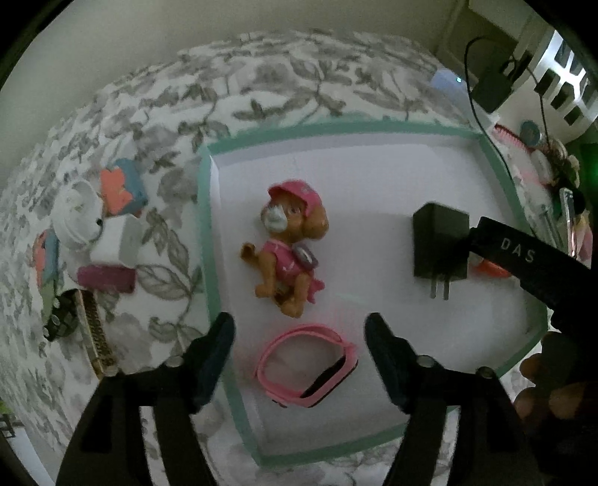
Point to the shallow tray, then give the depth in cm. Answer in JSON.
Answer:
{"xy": [205, 239], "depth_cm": 14.0}

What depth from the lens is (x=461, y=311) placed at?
153mm

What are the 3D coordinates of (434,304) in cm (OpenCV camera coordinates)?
(10.7, 3.7, 15.4)

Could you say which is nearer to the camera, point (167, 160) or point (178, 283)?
point (178, 283)

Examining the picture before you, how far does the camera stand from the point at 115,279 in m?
0.148

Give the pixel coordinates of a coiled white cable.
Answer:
(77,217)

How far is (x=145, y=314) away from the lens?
0.152 metres

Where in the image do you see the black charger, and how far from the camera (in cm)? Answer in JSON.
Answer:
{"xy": [440, 245], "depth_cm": 13.5}

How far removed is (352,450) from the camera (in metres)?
0.105

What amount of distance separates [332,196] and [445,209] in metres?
0.088

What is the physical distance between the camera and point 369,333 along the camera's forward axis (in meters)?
0.099

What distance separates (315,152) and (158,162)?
156mm

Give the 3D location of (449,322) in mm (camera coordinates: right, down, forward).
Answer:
(123, 53, 151)

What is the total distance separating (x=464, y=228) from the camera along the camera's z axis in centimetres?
13.7

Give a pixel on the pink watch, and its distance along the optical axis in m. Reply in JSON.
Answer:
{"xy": [308, 365], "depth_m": 0.144}

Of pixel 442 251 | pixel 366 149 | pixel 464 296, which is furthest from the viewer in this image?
pixel 366 149

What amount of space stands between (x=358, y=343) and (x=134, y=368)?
0.601 ft

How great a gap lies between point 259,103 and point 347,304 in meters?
0.213

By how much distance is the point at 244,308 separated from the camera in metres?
0.153

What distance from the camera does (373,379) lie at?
14.1 centimetres

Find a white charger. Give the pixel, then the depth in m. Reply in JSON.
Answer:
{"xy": [118, 243], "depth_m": 0.139}

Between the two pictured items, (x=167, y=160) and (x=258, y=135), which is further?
(x=167, y=160)

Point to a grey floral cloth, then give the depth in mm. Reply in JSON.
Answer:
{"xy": [262, 86], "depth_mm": 209}
